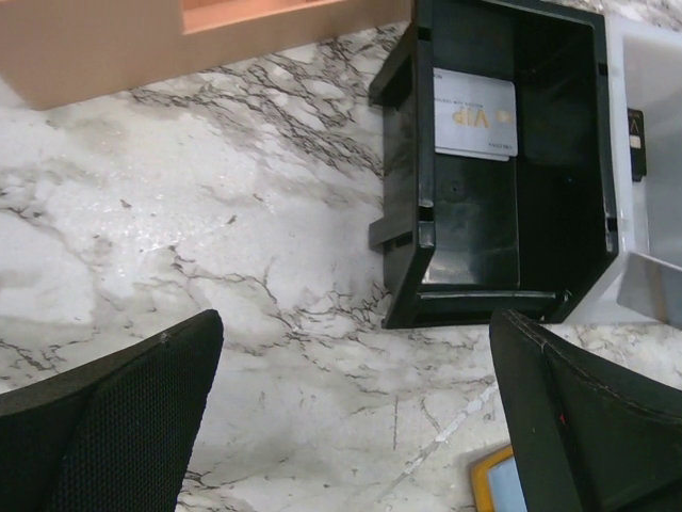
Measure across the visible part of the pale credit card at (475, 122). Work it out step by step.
Actual size ~ 5.7 cm
Edges: (475, 75), (475, 157)
Size in the image = 157 - 75 = 82 px
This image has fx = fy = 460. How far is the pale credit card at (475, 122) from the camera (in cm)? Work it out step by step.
Depth = focal length * actual size / size in the image = 460 * 5.7 / 82 = 32.0 cm
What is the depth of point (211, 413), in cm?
25.3
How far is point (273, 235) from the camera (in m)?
0.272
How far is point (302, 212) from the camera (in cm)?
27.8
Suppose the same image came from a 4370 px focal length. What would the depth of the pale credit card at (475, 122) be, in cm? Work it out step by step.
Depth = focal length * actual size / size in the image = 4370 * 5.7 / 82 = 303.8 cm
